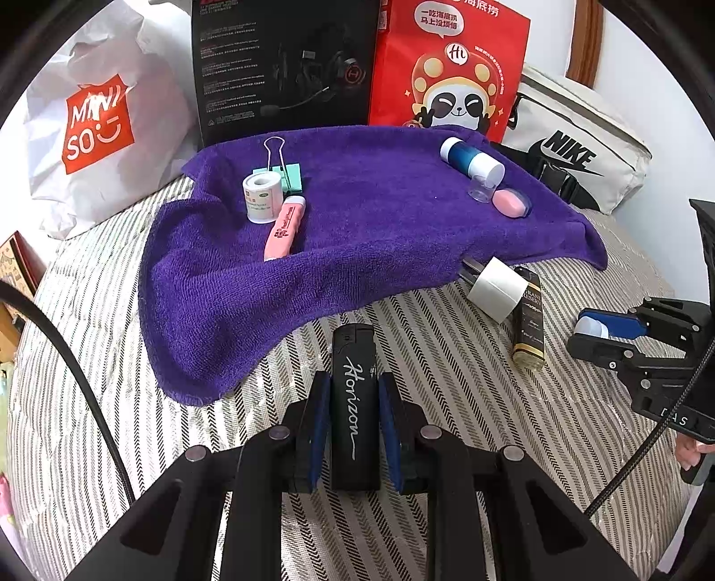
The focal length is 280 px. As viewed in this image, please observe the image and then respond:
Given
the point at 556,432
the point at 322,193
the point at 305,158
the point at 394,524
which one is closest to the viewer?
the point at 394,524

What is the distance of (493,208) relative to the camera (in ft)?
0.761

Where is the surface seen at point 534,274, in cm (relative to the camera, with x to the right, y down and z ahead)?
(13.6, -2.7, 17.1)

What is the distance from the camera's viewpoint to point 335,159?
0.259 m

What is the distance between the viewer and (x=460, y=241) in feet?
0.469

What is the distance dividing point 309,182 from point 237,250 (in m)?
0.110

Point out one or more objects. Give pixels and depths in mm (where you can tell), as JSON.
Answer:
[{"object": "red panda bag", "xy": [452, 67]}, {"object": "white Miniso bag", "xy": [90, 130]}, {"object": "white tape roll", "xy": [262, 197], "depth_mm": 171}, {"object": "purple towel", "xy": [358, 233], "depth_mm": 187}, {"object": "blue-and-white bottle", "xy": [469, 159], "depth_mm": 247}, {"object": "striped bedcover", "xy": [134, 402], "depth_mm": 108}]

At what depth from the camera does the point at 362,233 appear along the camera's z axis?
18.7cm

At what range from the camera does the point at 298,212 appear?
17.9cm

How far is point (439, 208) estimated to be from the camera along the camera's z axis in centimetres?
21.7

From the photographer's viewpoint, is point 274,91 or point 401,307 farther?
point 274,91

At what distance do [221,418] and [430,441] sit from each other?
95 mm

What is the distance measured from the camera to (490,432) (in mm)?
114

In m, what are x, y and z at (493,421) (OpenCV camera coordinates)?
(0.071, 0.056, 0.118)

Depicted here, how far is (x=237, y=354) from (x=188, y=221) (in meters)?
0.084

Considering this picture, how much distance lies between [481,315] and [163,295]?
0.177 metres

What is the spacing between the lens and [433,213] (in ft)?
0.694

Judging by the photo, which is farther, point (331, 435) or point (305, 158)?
point (305, 158)
